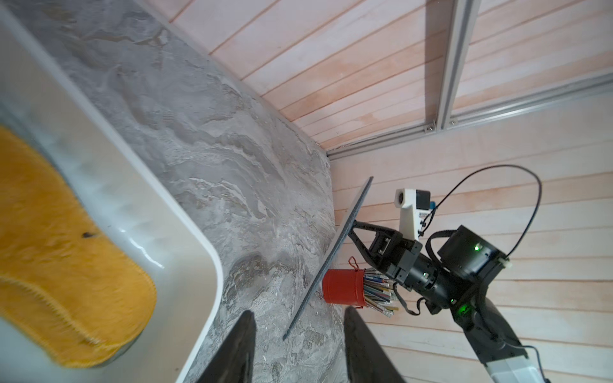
Depth to the red cylinder at <343, 282>, please. Reply in plain English.
=> It's about 58.0 cm away.
Width across the red cylinder at <343, 282>, please. Reply in plain English.
=> My estimate is 11.2 cm.
